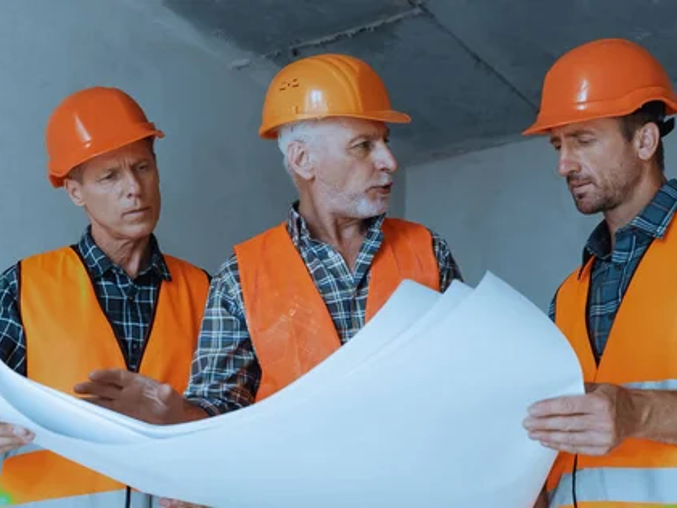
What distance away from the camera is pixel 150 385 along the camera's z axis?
1.64m

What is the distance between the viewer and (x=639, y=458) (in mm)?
1719

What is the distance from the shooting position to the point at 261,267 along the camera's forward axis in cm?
215

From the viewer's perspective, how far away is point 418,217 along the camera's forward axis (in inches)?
217

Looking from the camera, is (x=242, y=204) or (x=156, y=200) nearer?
(x=156, y=200)

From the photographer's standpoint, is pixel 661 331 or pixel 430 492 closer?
pixel 430 492

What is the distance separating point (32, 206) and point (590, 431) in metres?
2.33

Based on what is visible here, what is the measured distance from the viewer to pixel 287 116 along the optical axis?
2294 millimetres

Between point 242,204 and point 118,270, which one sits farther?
point 242,204

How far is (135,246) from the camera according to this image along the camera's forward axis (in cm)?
259

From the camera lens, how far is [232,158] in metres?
4.14

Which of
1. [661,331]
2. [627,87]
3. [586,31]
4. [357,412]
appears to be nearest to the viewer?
[357,412]

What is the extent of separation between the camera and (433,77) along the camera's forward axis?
14.7ft

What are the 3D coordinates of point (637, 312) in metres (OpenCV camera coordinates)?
(0.58, 0.11, 1.82)

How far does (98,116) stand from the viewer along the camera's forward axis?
264 cm

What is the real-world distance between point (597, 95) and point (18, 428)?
1380 mm

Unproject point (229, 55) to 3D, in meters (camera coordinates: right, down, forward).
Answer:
(-0.48, -0.88, 4.20)

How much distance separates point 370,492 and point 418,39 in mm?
3053

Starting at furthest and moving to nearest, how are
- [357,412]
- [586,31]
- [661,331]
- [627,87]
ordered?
1. [586,31]
2. [627,87]
3. [661,331]
4. [357,412]

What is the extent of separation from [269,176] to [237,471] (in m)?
3.18

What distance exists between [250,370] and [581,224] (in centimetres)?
316

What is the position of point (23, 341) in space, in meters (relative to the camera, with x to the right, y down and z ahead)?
(-0.77, 0.21, 2.35)

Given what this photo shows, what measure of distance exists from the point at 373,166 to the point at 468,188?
10.5 feet
